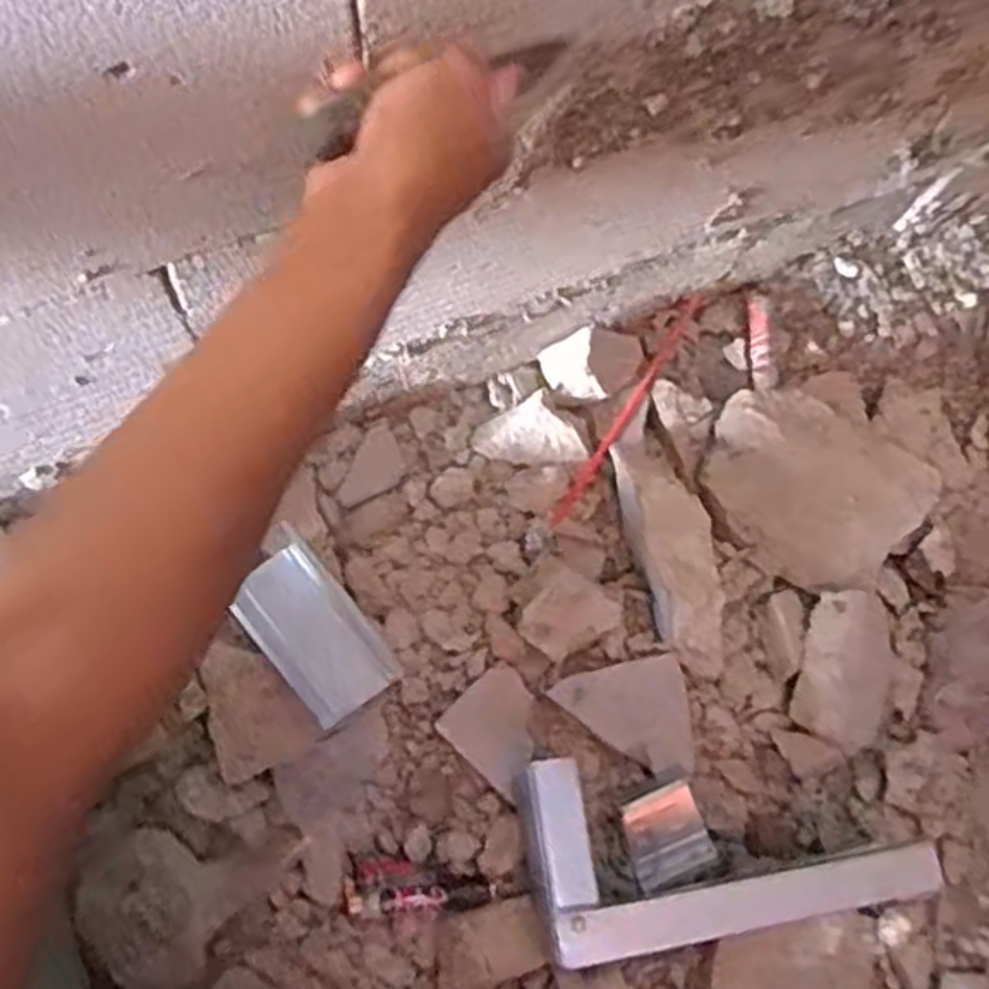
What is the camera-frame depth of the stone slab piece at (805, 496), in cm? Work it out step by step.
Edge pixels: (728, 400), (887, 559)
True size parallel to the image plane ≈ 20.0 cm
Size in the image = √((887 - 728)² + (559 - 400)²) = 225 px
Focal length ≈ 960 px
Distance = focal length × true size / size in the image = 960 × 20.0 / 225 = 85.3 cm
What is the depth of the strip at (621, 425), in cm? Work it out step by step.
Edge pixels: (701, 294), (548, 531)
True size parallel to the image plane ≈ 26.1 cm
Size in the image = √((701 - 548)² + (531 - 294)²) = 282 px
Distance = focal length × true size / size in the image = 960 × 26.1 / 282 = 88.9 cm
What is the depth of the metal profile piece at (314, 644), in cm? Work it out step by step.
Edge pixels: (257, 565), (369, 703)
True size parallel to the image plane ≈ 13.8 cm
Size in the image = √((369 - 257)² + (703 - 565)²) = 178 px
Distance = focal length × true size / size in the image = 960 × 13.8 / 178 = 74.4 cm
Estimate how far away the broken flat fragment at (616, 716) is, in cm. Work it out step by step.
Edge pixels: (546, 694), (687, 694)
True size parallel to the image plane ≈ 11.9 cm
Size in the image = 687 - 546 = 141 px
Distance = focal length × true size / size in the image = 960 × 11.9 / 141 = 81.0 cm
